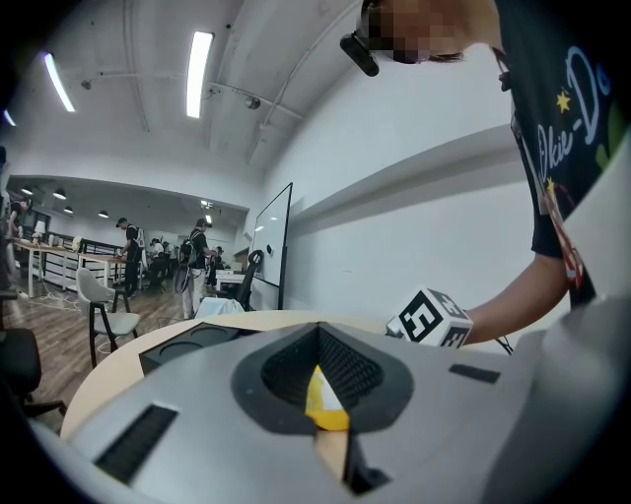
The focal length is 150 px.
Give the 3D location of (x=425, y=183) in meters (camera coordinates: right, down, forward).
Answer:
(0.547, -0.340, 0.609)

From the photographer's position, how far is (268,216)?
1.650 metres

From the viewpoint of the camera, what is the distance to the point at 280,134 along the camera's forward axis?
6.570 feet

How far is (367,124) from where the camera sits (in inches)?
29.66

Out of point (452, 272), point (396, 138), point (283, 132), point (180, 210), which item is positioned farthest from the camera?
point (180, 210)

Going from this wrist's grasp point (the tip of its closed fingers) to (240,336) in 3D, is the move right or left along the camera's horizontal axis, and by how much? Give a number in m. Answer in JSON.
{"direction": "left", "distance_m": 0.191}

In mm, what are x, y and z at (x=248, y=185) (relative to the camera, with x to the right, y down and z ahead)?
(-1438, -1414, 2877)

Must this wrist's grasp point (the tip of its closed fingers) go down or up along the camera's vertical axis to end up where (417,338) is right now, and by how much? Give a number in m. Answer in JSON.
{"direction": "down", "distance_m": 0.045}

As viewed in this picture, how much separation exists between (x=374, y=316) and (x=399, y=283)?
0.237 m

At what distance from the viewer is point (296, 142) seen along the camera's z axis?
176.5cm

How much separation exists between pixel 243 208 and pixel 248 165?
0.999 meters

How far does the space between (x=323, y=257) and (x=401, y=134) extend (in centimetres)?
96.8

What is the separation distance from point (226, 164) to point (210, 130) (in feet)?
2.610

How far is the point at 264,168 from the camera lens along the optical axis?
9.952 feet

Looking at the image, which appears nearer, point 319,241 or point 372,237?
point 372,237

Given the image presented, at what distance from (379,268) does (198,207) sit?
20.082ft

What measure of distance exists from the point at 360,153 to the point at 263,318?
1073 mm

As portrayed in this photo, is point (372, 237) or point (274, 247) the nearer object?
point (372, 237)

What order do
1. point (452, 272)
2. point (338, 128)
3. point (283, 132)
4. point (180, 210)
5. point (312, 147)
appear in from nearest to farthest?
point (452, 272), point (338, 128), point (312, 147), point (283, 132), point (180, 210)

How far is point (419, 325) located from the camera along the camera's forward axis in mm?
140

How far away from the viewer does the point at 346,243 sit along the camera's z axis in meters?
1.021

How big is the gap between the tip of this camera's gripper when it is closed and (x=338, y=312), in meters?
0.958

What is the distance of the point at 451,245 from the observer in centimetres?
50.3

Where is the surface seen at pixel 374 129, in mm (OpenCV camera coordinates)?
(345, -728, 705)

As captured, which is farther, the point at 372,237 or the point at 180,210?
the point at 180,210

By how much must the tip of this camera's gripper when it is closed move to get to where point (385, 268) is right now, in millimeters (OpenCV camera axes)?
(364, 39, 648)

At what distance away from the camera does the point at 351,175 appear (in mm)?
824
